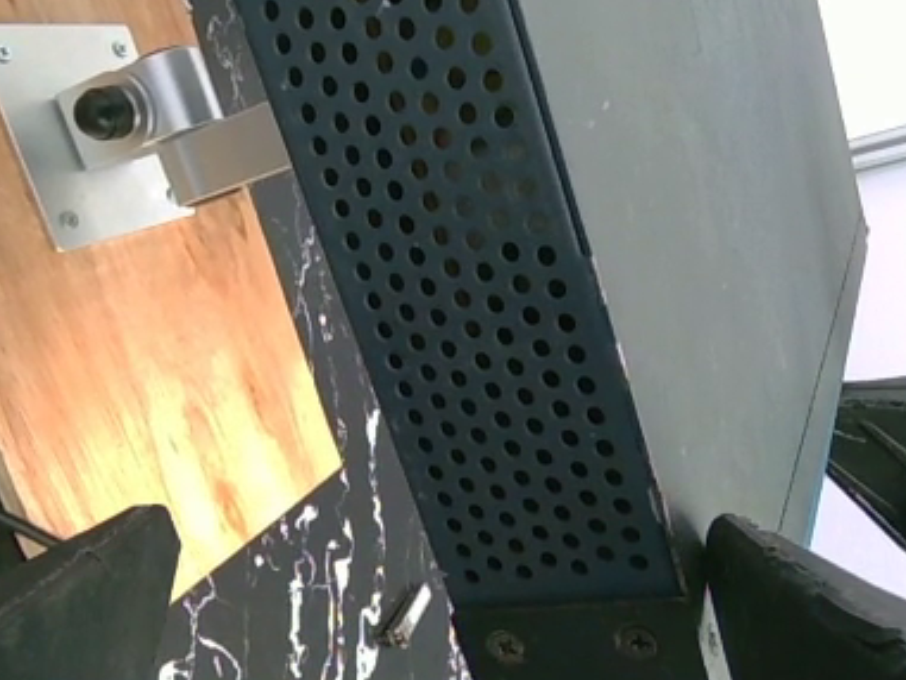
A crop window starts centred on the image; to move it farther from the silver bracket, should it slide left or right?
right
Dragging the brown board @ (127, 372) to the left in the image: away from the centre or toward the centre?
away from the centre
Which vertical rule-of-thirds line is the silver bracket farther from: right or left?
right
